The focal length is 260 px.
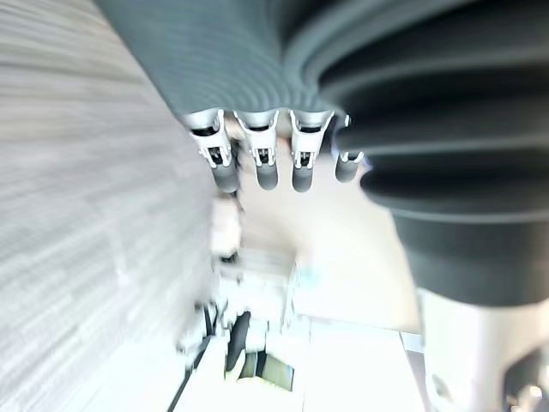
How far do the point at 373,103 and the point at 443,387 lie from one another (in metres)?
0.113

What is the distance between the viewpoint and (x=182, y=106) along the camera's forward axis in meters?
0.087

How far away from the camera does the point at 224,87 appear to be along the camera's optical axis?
0.257 feet

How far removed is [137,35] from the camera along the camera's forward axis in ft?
0.210

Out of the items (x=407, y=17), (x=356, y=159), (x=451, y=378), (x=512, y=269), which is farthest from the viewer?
(x=356, y=159)

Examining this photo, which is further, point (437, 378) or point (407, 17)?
point (437, 378)

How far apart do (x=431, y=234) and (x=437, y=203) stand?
1.8 cm

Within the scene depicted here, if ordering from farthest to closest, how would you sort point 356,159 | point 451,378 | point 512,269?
1. point 356,159
2. point 451,378
3. point 512,269

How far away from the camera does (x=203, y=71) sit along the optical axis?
0.239 ft

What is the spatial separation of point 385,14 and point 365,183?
0.044 metres

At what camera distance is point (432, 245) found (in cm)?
8.1

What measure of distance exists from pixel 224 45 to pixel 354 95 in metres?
0.034

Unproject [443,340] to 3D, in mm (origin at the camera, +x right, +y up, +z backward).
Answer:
(60, -47, -98)

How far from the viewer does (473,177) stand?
0.064m

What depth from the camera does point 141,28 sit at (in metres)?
0.061

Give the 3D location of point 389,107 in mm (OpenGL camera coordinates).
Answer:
(26, 26, -63)

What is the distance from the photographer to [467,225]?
0.073 metres

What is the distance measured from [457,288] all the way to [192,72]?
0.104m

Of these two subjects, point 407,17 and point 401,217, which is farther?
point 401,217

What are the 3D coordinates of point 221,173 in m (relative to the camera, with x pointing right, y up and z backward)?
(-0.035, 0.023, -0.149)

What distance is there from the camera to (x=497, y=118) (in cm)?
5.3

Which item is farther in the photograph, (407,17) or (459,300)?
(459,300)

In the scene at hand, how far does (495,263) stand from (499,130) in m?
0.041
